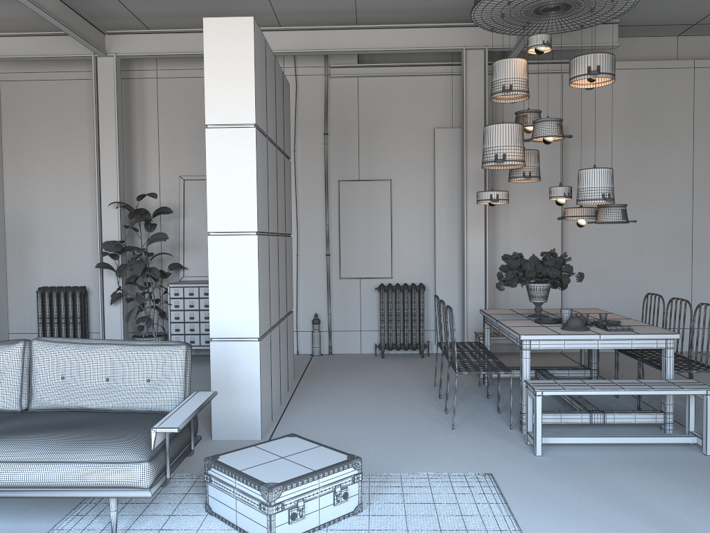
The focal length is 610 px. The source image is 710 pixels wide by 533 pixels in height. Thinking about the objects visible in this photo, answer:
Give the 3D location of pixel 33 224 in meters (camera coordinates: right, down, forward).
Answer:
(-4.41, -0.58, 8.44)

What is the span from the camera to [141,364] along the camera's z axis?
12.5 feet

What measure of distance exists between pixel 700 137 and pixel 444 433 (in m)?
5.89

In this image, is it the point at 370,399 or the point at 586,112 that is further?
the point at 586,112

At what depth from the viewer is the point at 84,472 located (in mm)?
3094

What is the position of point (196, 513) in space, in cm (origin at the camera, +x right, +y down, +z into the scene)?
(-90, 140, 350)

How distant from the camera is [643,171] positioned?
8.18 m

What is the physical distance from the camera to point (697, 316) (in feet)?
27.0

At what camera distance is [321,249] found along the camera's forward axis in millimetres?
8343

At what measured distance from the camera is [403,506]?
355cm

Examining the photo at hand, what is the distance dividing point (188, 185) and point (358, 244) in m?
2.42

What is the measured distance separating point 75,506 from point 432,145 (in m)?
6.14

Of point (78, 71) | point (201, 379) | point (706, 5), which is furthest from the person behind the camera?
point (78, 71)

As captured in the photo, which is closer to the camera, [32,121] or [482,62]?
[482,62]

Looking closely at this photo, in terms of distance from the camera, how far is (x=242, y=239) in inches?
186

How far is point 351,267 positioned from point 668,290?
425 cm

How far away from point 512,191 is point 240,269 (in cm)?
456

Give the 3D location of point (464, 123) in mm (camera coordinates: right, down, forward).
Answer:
(1339, -1755, 7538)

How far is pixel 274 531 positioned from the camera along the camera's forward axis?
308 cm

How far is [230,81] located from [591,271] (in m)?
5.65

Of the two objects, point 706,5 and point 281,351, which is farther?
point 706,5

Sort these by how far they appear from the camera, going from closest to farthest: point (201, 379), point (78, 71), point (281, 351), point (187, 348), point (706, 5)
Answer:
point (187, 348) → point (281, 351) → point (201, 379) → point (706, 5) → point (78, 71)

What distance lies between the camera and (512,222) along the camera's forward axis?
8087 millimetres
